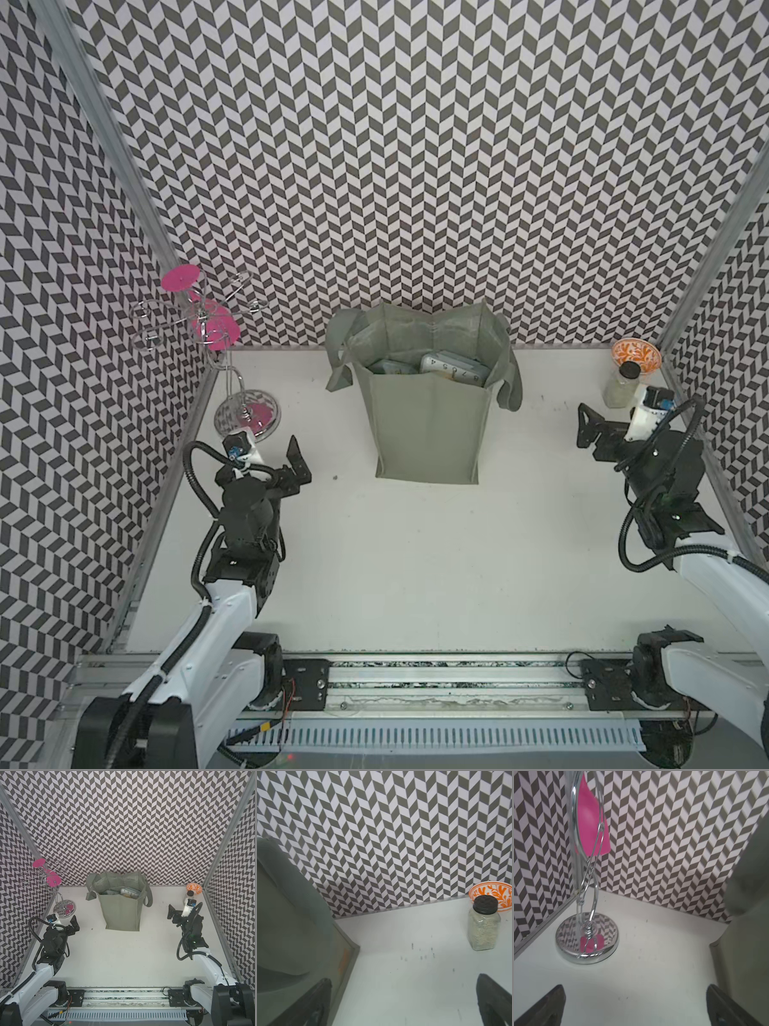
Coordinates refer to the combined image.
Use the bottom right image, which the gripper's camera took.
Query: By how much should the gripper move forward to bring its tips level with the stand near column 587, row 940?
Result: 8in
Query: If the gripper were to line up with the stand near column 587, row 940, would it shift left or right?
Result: left
